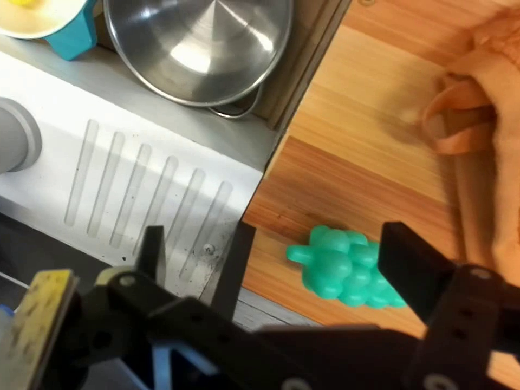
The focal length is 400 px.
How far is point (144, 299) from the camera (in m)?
0.10
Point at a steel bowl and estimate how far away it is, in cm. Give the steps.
Pixel: (200, 46)
Edge pixels: (118, 53), (282, 53)
Apparent span = 282 − 118 = 164 px
True span ≈ 11.2 cm
Distance = focal length × true span / apparent span = 400 × 11.2 / 164 = 27.3 cm
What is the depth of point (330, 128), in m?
0.21
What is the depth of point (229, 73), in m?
0.28
